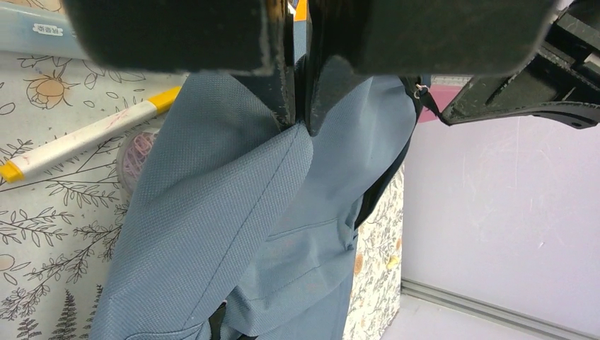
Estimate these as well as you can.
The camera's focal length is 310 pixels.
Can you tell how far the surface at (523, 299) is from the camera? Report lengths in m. 0.697 m
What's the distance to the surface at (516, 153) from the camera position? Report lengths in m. 0.658 m
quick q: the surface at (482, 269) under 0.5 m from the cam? no
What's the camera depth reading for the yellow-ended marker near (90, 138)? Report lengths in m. 0.191 m
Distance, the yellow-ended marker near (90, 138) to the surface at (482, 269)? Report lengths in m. 0.844 m
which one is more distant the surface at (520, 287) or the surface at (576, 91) the surface at (520, 287)
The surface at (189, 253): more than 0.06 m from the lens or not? yes
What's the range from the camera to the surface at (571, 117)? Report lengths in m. 0.253 m
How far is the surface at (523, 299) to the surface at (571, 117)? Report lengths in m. 0.635 m
